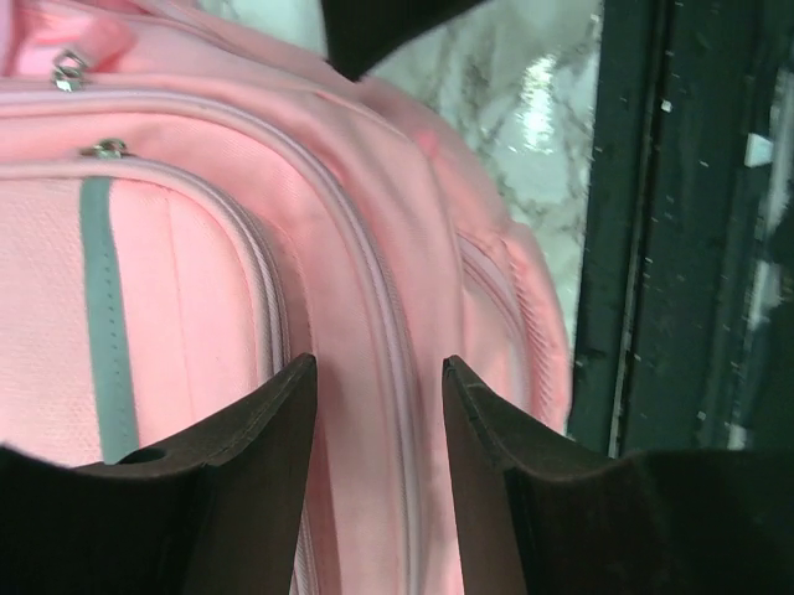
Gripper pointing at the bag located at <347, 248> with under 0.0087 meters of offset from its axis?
Nope

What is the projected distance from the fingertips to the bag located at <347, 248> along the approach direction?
3.3 centimeters

